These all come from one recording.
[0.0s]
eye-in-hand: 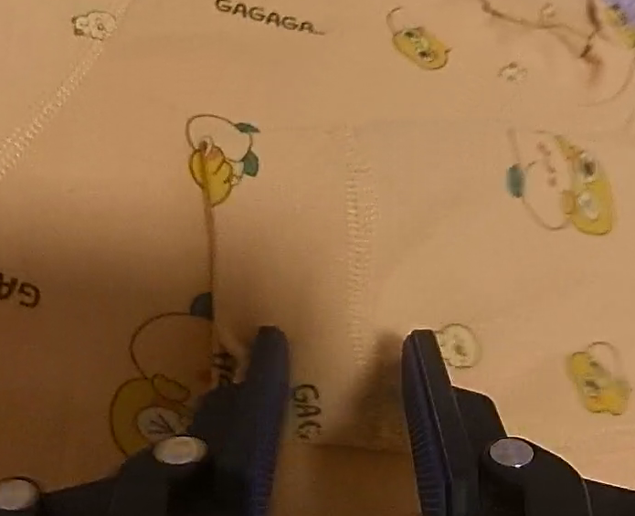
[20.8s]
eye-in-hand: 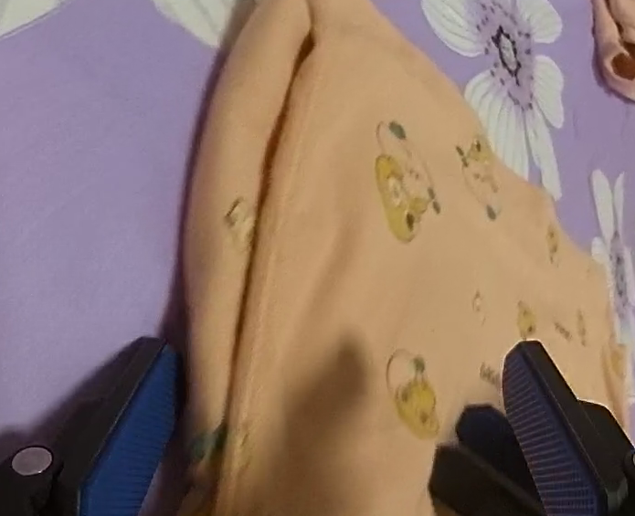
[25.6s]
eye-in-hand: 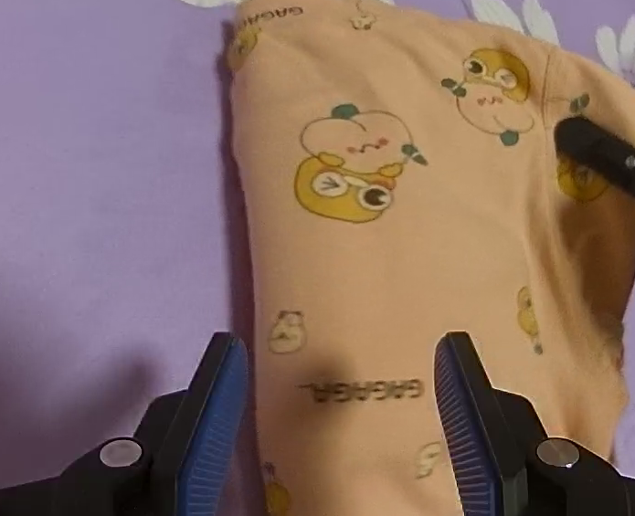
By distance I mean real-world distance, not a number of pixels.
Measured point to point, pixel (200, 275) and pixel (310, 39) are 99 mm apart.
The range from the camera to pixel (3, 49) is 173 mm.
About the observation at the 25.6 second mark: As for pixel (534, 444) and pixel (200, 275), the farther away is pixel (200, 275).
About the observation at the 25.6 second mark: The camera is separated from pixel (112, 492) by 72 mm.
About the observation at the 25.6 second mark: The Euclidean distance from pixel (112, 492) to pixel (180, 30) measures 210 mm.
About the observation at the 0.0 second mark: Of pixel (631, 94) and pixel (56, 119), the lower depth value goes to pixel (56, 119).
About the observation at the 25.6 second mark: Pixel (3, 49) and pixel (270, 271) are 128 mm apart.
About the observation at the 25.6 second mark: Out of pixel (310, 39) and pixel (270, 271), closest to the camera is pixel (270, 271).
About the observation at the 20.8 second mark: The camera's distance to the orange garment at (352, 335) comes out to 145 mm.
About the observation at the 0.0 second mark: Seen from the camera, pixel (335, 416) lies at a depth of 123 mm.
